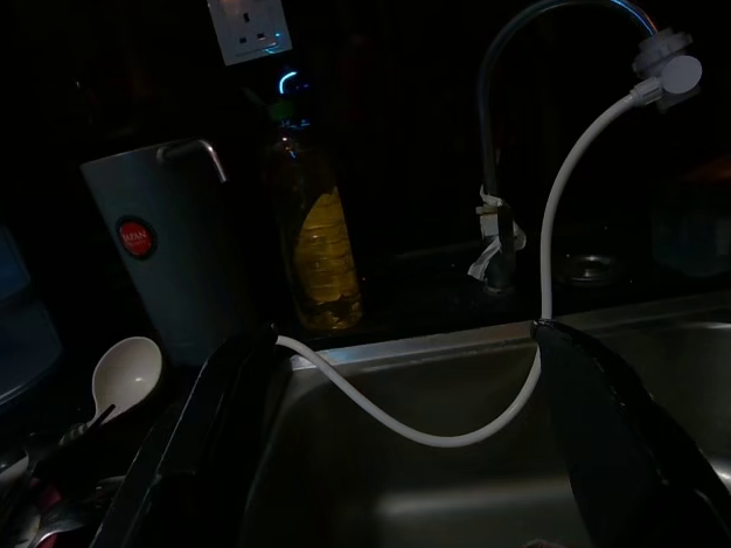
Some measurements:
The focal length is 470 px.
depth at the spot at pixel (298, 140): 498mm.
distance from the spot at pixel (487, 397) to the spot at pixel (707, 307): 248mm.
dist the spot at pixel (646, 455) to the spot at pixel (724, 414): 555mm.
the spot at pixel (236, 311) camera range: 532mm.
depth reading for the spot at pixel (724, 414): 491mm.
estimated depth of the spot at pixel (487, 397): 528mm.
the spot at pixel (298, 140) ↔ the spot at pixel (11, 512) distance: 394mm.
